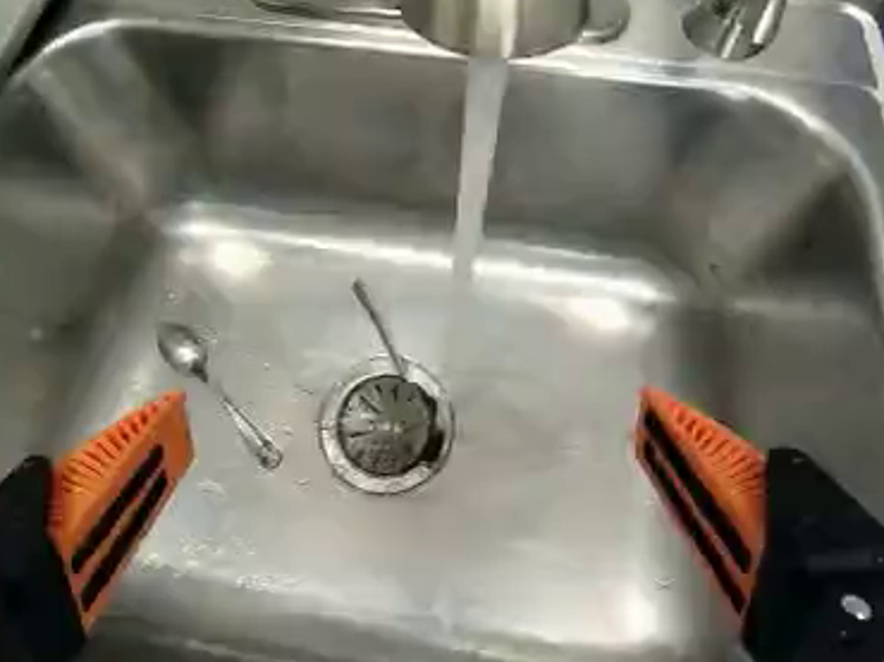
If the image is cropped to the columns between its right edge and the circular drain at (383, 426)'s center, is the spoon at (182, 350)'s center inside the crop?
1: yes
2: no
2: no

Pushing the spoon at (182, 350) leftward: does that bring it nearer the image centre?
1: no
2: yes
1: no

